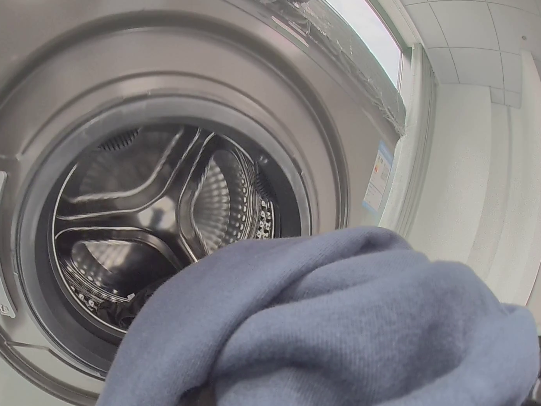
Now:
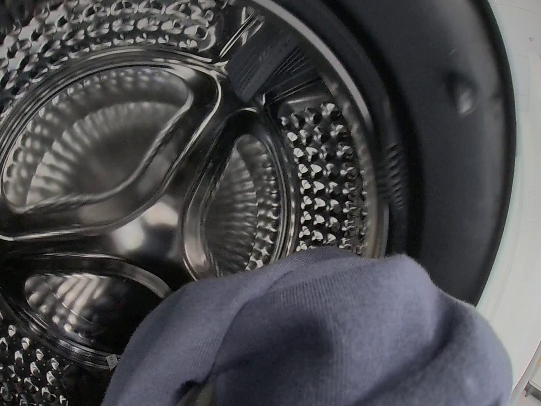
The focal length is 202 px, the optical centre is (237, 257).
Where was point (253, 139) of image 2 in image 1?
[226, 152]
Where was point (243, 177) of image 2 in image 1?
[218, 178]
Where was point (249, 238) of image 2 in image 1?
[224, 219]
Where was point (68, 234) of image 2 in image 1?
[106, 215]
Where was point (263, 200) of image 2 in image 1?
[234, 192]
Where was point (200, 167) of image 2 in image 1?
[189, 173]
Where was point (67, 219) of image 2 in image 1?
[105, 206]
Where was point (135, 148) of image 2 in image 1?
[148, 164]
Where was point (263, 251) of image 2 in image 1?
[234, 229]
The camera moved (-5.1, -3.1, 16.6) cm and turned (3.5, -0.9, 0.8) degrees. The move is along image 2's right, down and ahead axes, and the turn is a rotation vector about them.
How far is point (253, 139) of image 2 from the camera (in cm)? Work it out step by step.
Same point in image 1: (226, 152)
Lens distortion: too large to triangulate
Estimated depth: about 30.7 cm
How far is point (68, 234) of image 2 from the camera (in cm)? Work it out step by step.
Same point in image 1: (106, 215)
Lens distortion: too large to triangulate
Estimated depth: about 20.7 cm
